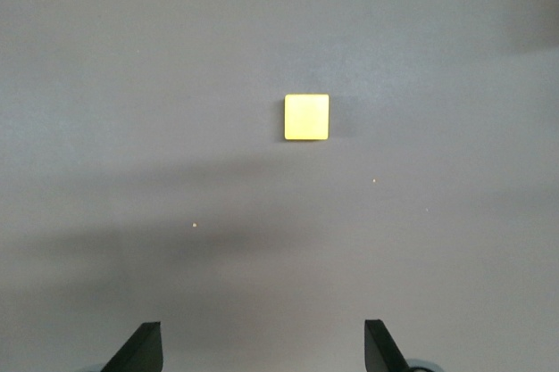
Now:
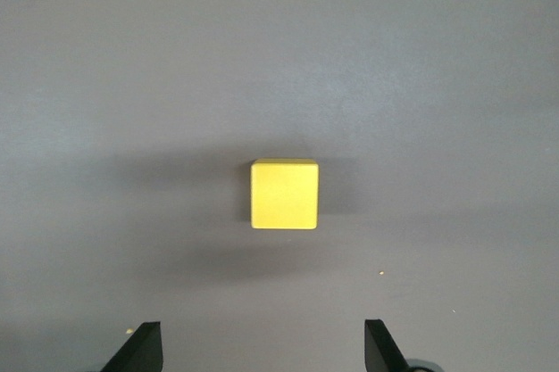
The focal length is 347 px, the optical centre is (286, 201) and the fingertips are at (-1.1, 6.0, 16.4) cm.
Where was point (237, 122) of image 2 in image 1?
[272, 71]
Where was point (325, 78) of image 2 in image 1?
[333, 40]
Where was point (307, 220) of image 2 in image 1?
[321, 134]
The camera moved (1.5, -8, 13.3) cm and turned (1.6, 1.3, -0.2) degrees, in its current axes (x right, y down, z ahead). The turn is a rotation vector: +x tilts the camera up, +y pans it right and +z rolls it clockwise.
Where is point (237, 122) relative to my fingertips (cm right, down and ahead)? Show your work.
Same point in image 1: (272, 71)
Lens distortion: small
With the camera's turn undone = (272, 71) rotated by (-1.6, -1.3, 0.2) degrees = (265, 82)
Parallax in y = 82 − 122 = -40 px
Pixels from centre = 82 − 201 = -119 px
Depth = (focal length × move down − pixels from centre × move ahead) ÷ parallax = (347 × (-8) − (-119) × 13.3) ÷ (-40) = (-2776 − (-1582.7)) ÷ (-40) = -1193.3 ÷ (-40) = 29.8 cm
Right of the camera = (x − centre x) × depth ÷ focal length = (237 − 286) × 29.8 ÷ 347 = -4.2 cm
Down from the camera = (y − centre y) × depth ÷ focal length = (122 − 201) × 29.8 ÷ 347 = -6.8 cm
Offset = (right, down, depth) − fingertips = (-4.2, -6.8, 29.8) − (-1.1, 6.0, 16.4) = (-3.1, -12.8, 13.4) cm
Between the fingers? no
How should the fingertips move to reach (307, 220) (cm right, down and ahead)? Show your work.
Same point in image 1: (321, 134)
Lens distortion: small
With the camera's turn undone = (321, 134) rotated by (-1.6, -1.3, 0.2) degrees = (313, 144)
Parallax in y = 144 − 220 = -76 px
Pixels from centre = 144 − 201 = -57 px
Depth = (focal length × move down − pixels from centre × move ahead) ÷ parallax = (347 × (-8) − (-57) × 13.3) ÷ (-76) = (-2776 − (-758.1)) ÷ (-76) = -2017.9 ÷ (-76) = 26.6 cm
Right of the camera = (x − centre x) × depth ÷ focal length = (307 − 286) × 26.6 ÷ 347 = 1.6 cm
Down from the camera = (y − centre y) × depth ÷ focal length = (220 − 201) × 26.6 ÷ 347 = 1.5 cm
Offset = (right, down, depth) − fingertips = (1.6, 1.5, 26.6) − (-1.1, 6.0, 16.4) = (2.7, -4.5, 10.2) cm
Between the fingers? no
